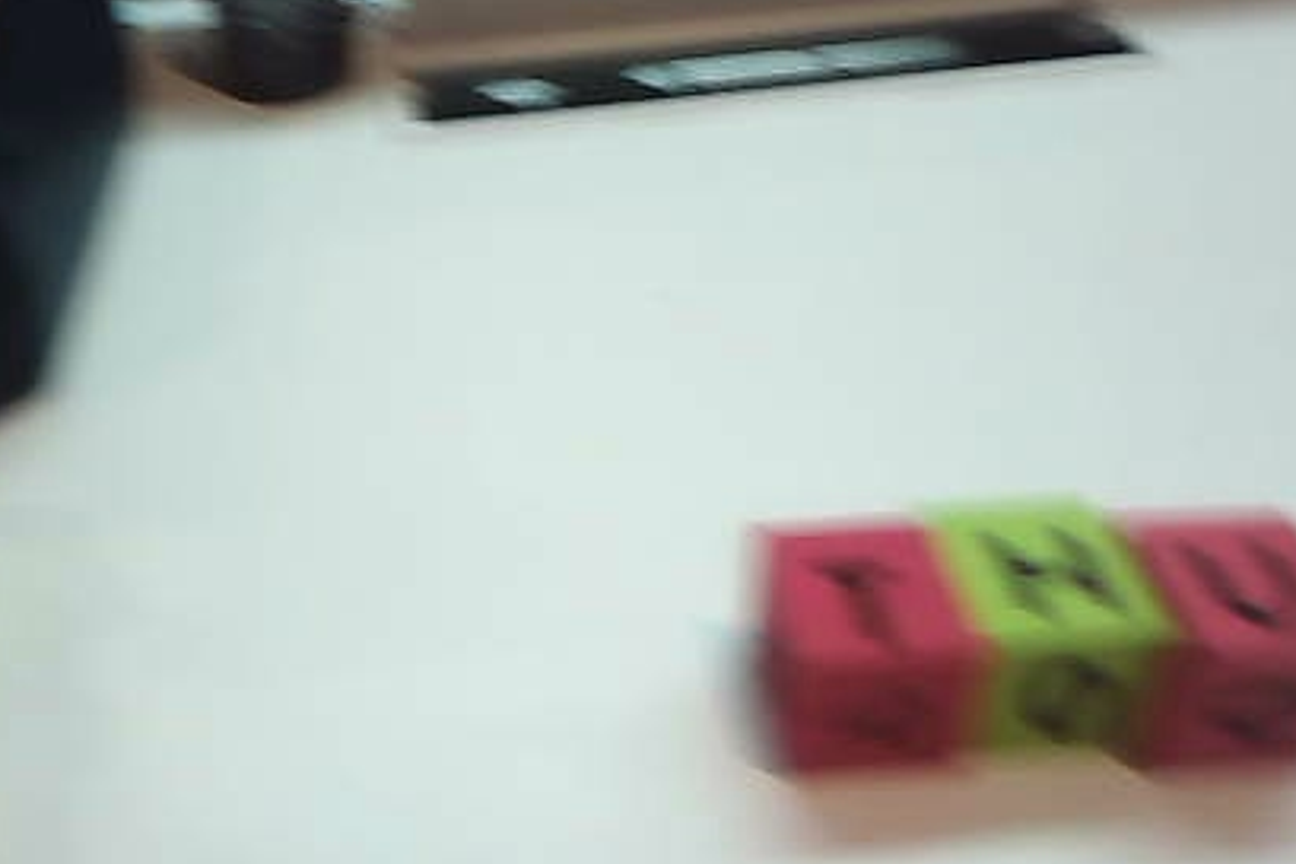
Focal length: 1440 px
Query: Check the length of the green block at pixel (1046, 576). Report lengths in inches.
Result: Roughly 2.7 in
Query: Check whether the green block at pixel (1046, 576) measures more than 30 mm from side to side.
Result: Yep
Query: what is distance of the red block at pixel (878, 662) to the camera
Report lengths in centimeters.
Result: Roughly 38.4 cm
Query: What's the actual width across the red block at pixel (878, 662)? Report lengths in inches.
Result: Roughly 2.2 in
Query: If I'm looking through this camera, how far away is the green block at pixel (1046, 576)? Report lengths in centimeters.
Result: Roughly 40.2 cm
